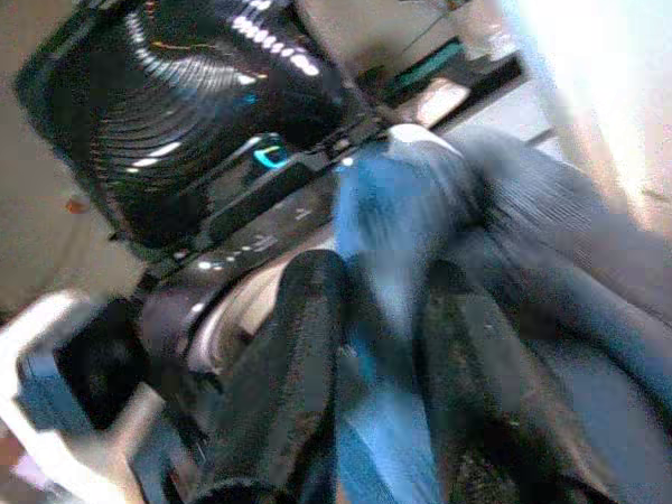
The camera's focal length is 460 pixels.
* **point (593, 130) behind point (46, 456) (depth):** 14.0 cm
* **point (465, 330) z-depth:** 6.7 cm
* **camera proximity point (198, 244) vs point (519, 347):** point (519, 347)
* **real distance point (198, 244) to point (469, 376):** 78.4 cm
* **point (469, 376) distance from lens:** 6.2 cm
